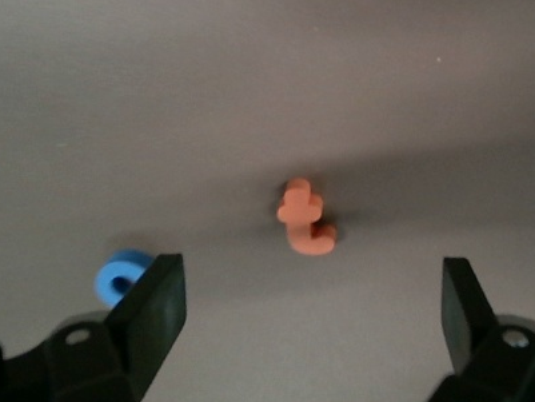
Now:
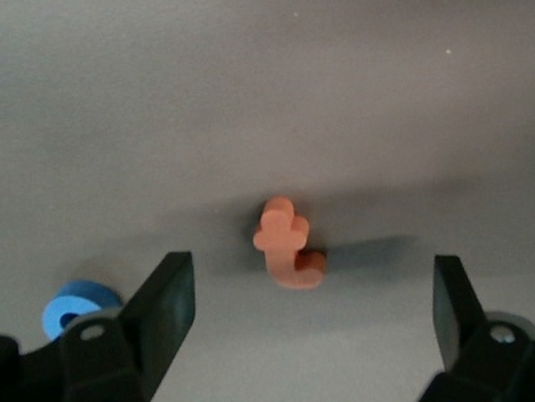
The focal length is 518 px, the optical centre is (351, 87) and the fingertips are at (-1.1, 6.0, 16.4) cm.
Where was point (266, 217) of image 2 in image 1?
[287, 194]
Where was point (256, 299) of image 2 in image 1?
[279, 262]
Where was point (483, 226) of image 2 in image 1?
[468, 193]
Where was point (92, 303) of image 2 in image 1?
[139, 268]
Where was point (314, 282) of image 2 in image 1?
[327, 248]
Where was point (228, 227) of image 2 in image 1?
[255, 202]
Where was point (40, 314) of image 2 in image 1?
[93, 279]
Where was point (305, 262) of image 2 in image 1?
[319, 231]
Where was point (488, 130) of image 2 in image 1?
[473, 113]
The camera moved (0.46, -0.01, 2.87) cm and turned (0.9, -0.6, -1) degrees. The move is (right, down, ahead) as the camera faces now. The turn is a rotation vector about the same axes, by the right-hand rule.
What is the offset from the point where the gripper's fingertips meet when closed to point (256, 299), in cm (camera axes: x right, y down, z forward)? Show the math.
Match in image 1: (279, 262)
Lens distortion: small
With the camera's turn undone = (279, 262) rotated by (-0.9, 0.6, 1) degrees = (281, 270)
Shift in y = 270 - 299 = -29 px
Pixels from centre = 270 - 87 = 183 px
Depth = (focal length * move down - pixels from centre * move ahead) / shift = (518 * (-0.01) - 183 * 2.87) / (-29) = (-5.18 - 525.21) / (-29) = -530.39 / (-29) = 18.3 cm
Right of the camera = (x - centre x) * depth / focal length = (256 - 351) * 18.3 / 518 = -3.4 cm
Down from the camera = (y - centre y) * depth / focal length = (299 - 87) * 18.3 / 518 = 7.5 cm
From the fingertips = (right, down, depth) - fingertips = (-3.4, 7.5, 18.3) - (-1.1, 6.0, 16.4) = (-2.3, 1.5, 1.9) cm
If I closed now, would that point be between the fingertips? no
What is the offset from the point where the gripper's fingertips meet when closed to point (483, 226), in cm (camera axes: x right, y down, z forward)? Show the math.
Match in image 1: (468, 193)
Lens distortion: small
With the camera's turn undone = (468, 193) rotated by (-0.9, 0.6, 1) degrees = (472, 204)
Shift in y = 204 - 226 = -22 px
Pixels from centre = 204 - 87 = 117 px
Depth = (focal length * move down - pixels from centre * move ahead) / shift = (518 * (-0.01) - 117 * 2.87) / (-22) = (-5.18 - 335.79) / (-22) = -340.97 / (-22) = 15.5 cm
Right of the camera = (x - centre x) * depth / focal length = (483 - 351) * 15.5 / 518 = 3.9 cm
Down from the camera = (y - centre y) * depth / focal length = (226 - 87) * 15.5 / 518 = 4.2 cm
From the fingertips = (right, down, depth) - fingertips = (3.9, 4.2, 15.5) - (-1.1, 6.0, 16.4) = (5.0, -1.8, -0.9) cm
If I closed now, would that point be between the fingertips? no
